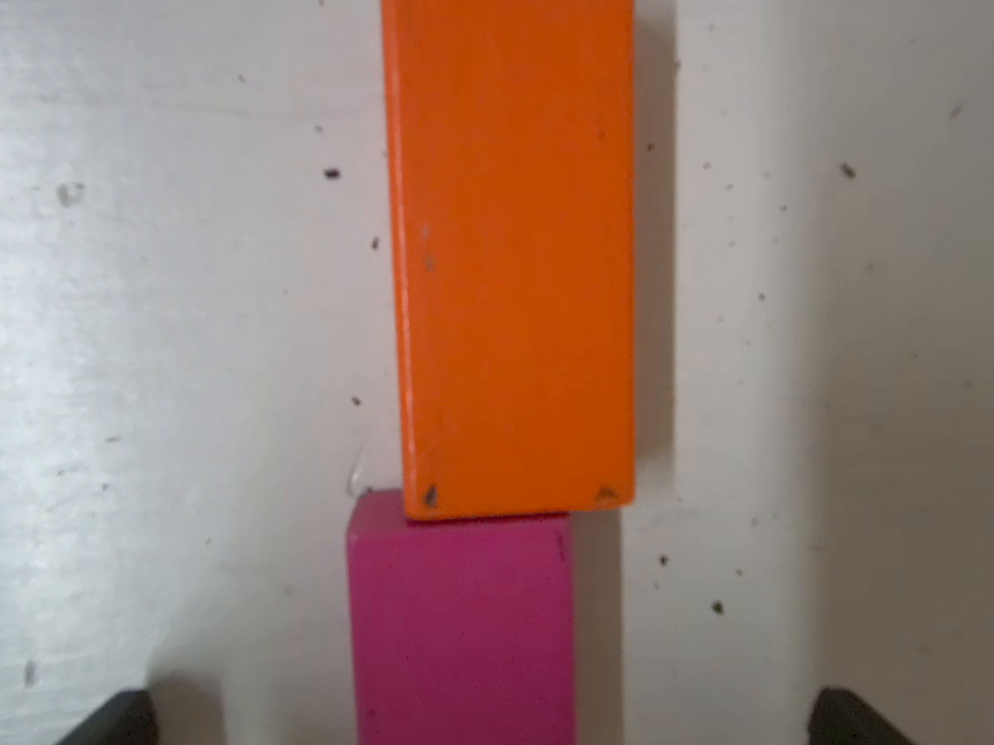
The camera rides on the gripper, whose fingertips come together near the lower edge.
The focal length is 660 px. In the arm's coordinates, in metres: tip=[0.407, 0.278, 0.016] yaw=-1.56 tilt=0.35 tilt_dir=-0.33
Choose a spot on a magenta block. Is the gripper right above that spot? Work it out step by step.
Magenta block: at (463, 730)
Where the gripper would land: (478, 736)
Offset right in the picture: about -0.002 m
Offset up in the picture: about 0.005 m
Picture right, in the arm's axes = (cos(yaw), sin(yaw)) = (cos(-1.56), sin(-1.56)) = (0.011, -1.000)
Picture up, in the arm's axes = (-sin(yaw), cos(yaw)) = (1.000, 0.011)
Move = offset right * picture right + offset up * picture up = -0.002 * (0.011, -1.000) + 0.005 * (1.000, 0.011) = (0.005, 0.002) m
New position = tip + move = (0.407, 0.278) + (0.005, 0.002) = (0.412, 0.280) m
Length of the move = sqrt(0.005^2 + 0.002^2) = 0.005 m
Lined up (within 0.02 m)? 0.005 < 0.02, so yes
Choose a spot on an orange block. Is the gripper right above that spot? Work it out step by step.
Orange block: at (510, 239)
Where the gripper would land: (478, 736)
Offset right in the picture: about 0.003 m
Offset up in the picture: about 0.066 m
Picture right, in the arm's axes = (cos(yaw), sin(yaw)) = (cos(-1.56), sin(-1.56)) = (0.011, -1.000)
Picture up, in the arm's axes = (-sin(yaw), cos(yaw)) = (1.000, 0.011)
Move = offset right * picture right + offset up * picture up = 0.003 * (0.011, -1.000) + 0.066 * (1.000, 0.011) = (0.066, -0.002) m
New position = tip + move = (0.407, 0.278) + (0.066, -0.002) = (0.473, 0.276) m
Length of the move = sqrt(0.066^2 + (-0.002)^2) = 0.066 m
Lined up (within 0.02 m)? 0.066 >= 0.02, so no
